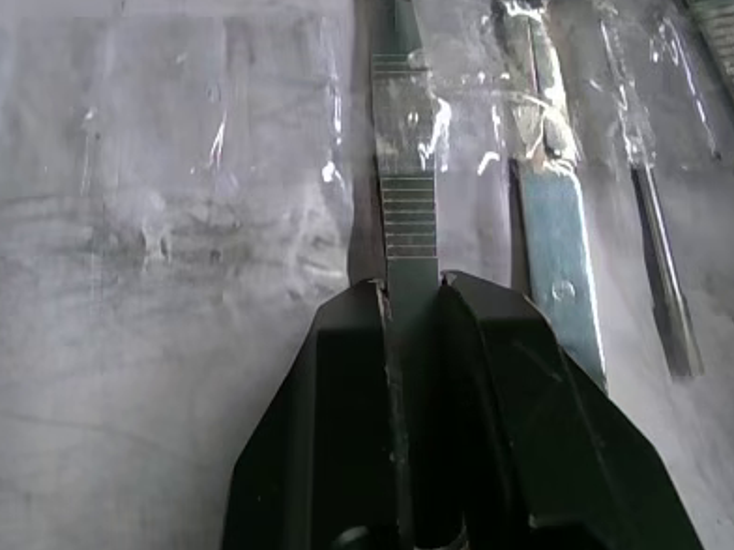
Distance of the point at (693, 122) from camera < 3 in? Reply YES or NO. NO
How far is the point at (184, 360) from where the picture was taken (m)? 0.106 m
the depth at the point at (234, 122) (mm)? 118 mm
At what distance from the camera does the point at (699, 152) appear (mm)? 118 mm
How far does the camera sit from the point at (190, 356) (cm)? 10.6 cm
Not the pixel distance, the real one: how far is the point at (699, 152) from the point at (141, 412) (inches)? 3.7 in
